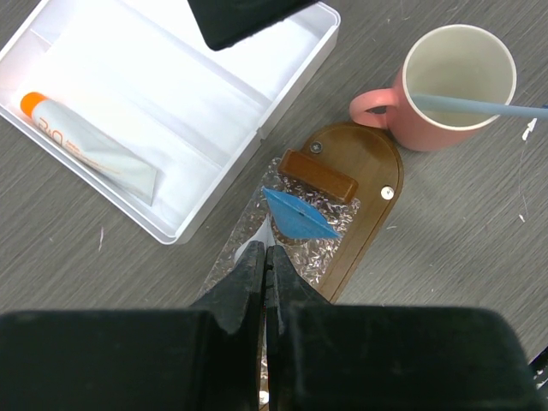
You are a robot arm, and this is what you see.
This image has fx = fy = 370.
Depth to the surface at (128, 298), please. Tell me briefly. Depth: 37.4 cm.
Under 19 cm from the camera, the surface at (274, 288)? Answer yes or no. yes
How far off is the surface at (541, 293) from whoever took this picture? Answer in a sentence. I'd estimate 34.8 cm.
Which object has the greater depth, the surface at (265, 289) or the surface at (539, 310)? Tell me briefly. The surface at (539, 310), I'd say.
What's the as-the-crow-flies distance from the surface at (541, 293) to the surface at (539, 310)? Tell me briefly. About 1.6 cm, straight-line.
